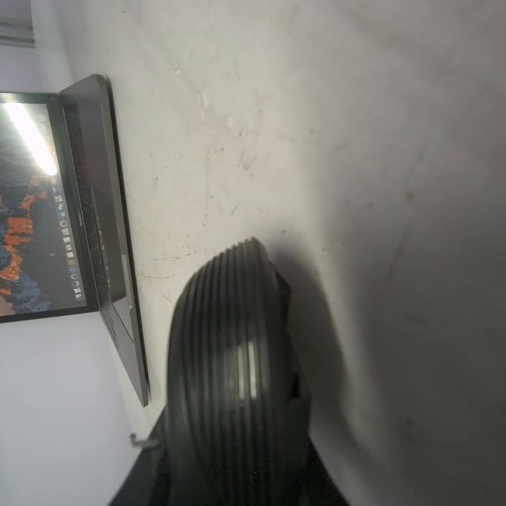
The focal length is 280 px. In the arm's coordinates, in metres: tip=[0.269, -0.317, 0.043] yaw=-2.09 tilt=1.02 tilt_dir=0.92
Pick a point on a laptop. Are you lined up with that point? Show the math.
Laptop: at (4, 167)
Where the gripper would land if it went straight down: (278, 384)
Offset right in the picture ~ -0.418 m
Offset up in the picture ~ 0.046 m
Picture right, in the arm's axes = (cos(yaw), sin(yaw)) = (cos(-2.09), sin(-2.09)) = (-0.496, -0.868)
Picture up, in the arm's axes = (-sin(yaw), cos(yaw)) = (0.868, -0.496)
Move = offset right * picture right + offset up * picture up = -0.418 * (-0.496, -0.868) + 0.046 * (0.868, -0.496) = (0.247, 0.340) m
New position = tip + move = (0.269, -0.317) + (0.247, 0.340) = (0.516, 0.023) m
Length of the move = sqrt(0.247**2 + 0.340**2) = 0.420 m
Lined up (within 0.02 m)? 0.420 >= 0.02, so no
